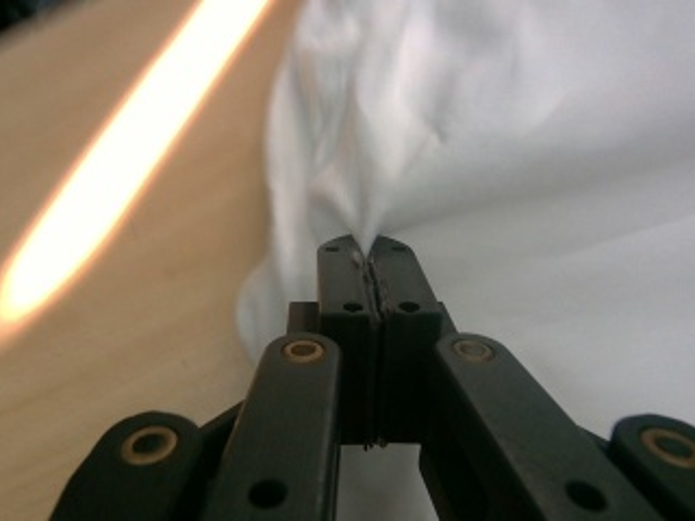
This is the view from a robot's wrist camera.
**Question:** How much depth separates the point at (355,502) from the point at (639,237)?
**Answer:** 0.04 metres

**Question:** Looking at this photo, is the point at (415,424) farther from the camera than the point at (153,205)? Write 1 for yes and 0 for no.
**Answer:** 0

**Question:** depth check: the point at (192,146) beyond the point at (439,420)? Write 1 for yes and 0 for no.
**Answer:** 1

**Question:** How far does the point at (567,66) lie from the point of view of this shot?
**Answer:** 0.17 metres

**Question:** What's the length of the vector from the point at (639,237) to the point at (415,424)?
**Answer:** 0.11 metres

